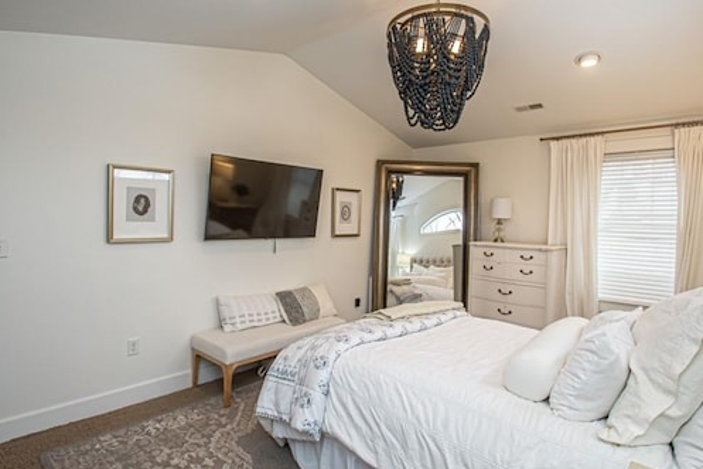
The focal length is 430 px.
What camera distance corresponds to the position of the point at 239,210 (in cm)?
362

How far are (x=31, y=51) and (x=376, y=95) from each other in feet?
9.15

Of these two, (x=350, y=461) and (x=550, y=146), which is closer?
(x=350, y=461)

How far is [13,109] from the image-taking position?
8.36ft

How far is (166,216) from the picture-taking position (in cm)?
325

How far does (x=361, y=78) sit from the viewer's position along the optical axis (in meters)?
4.03

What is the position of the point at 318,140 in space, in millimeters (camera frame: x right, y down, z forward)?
(-327, -945, 4347)

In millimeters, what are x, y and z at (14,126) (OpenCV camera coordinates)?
(-1995, -640, 2561)

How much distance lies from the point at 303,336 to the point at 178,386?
102 cm

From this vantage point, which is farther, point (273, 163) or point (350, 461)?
point (273, 163)

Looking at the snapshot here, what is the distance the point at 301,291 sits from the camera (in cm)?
405

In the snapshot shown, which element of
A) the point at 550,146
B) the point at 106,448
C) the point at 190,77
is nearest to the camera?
the point at 106,448

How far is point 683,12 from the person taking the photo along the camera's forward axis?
2.50 meters

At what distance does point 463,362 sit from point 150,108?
8.88 feet

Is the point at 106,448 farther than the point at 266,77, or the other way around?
the point at 266,77

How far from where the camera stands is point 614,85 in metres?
3.35

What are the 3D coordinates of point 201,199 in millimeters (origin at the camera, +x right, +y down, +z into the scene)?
(-1199, -287, 3471)

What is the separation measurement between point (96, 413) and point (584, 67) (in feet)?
13.9

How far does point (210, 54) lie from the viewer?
3.40 meters

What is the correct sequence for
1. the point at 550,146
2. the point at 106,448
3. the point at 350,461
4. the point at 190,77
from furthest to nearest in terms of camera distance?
the point at 550,146 > the point at 190,77 > the point at 106,448 > the point at 350,461

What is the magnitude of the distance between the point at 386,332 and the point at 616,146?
9.63 ft

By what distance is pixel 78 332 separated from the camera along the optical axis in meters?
2.90

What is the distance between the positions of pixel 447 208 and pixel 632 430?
3.56 m
